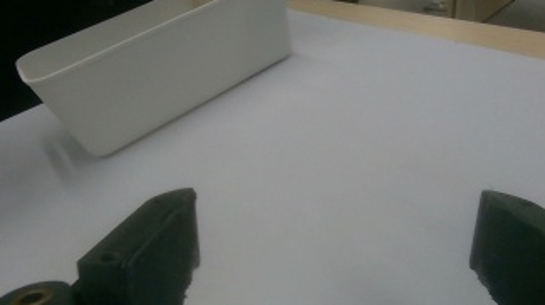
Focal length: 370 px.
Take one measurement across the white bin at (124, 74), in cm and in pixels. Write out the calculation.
True size ≈ 26.1 cm
Opposite edges: (51, 110), (286, 12)
Apparent size = √((286 - 51)² + (110 - 12)²) = 255 px
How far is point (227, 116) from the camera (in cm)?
37.9
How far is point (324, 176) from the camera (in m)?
0.287
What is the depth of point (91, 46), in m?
0.390
